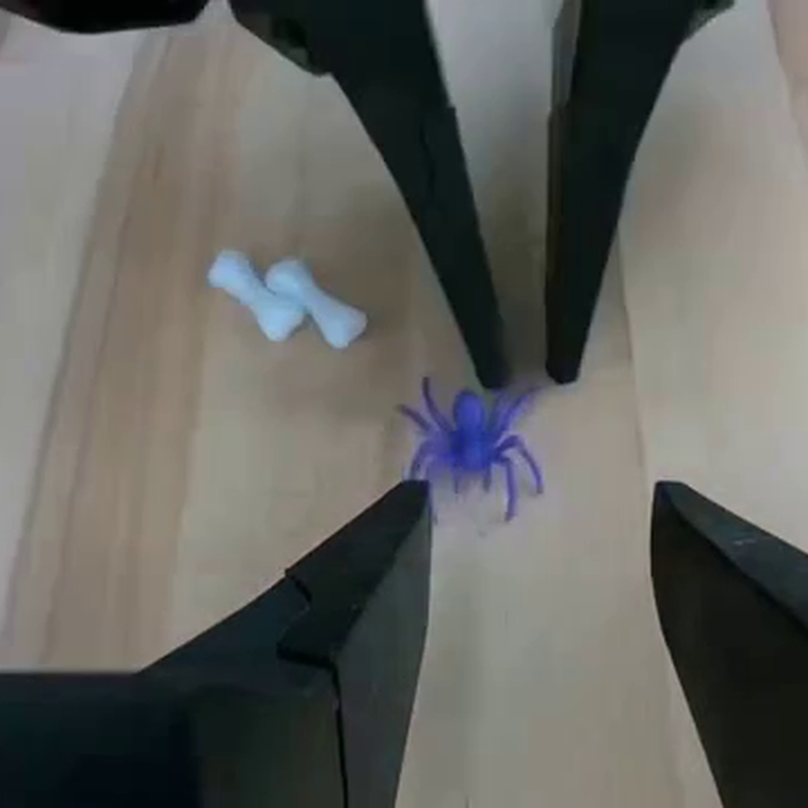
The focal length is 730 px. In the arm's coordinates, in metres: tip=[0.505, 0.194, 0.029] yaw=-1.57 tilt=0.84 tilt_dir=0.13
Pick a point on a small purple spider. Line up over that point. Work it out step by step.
Small purple spider: at (470, 445)
Going straight down, the gripper lands at: (564, 569)
Gap right in the picture ≈ -0.017 m
Gap up in the picture ≈ 0.024 m
Picture right, in the arm's axes = (cos(yaw), sin(yaw)) = (cos(-1.57), sin(-1.57)) = (0.001, -1.000)
Picture up, in the arm's axes = (-sin(yaw), cos(yaw)) = (1.000, 0.001)
Move = gap right · picture right + gap up · picture up = -0.017 · (0.001, -1.000) + 0.024 · (1.000, 0.001) = (0.024, 0.017) m
Goal = tip + move = (0.505, 0.194) + (0.024, 0.017) = (0.529, 0.211) m
Distance to move = √(0.024² + 0.017²) = 0.029 m
Already lined up (within 0.02 m)? 0.029 ≥ 0.02, so no
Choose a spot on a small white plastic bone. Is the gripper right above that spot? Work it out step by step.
Small white plastic bone: at (340, 322)
Going straight down, the gripper lands at: (564, 569)
Gap right in the picture ≈ -0.044 m
Gap up in the picture ≈ 0.051 m
Picture right, in the arm's axes = (cos(yaw), sin(yaw)) = (cos(-1.57), sin(-1.57)) = (0.001, -1.000)
Picture up, in the arm's axes = (-sin(yaw), cos(yaw)) = (1.000, 0.001)
Move = gap right · picture right + gap up · picture up = -0.044 · (0.001, -1.000) + 0.051 · (1.000, 0.001) = (0.051, 0.044) m
Goal = tip + move = (0.505, 0.194) + (0.051, 0.044) = (0.556, 0.238) m
Distance to move = √(0.051² + 0.044²) = 0.067 m
Lined up (within 0.02 m)? 0.067 ≥ 0.02, so no
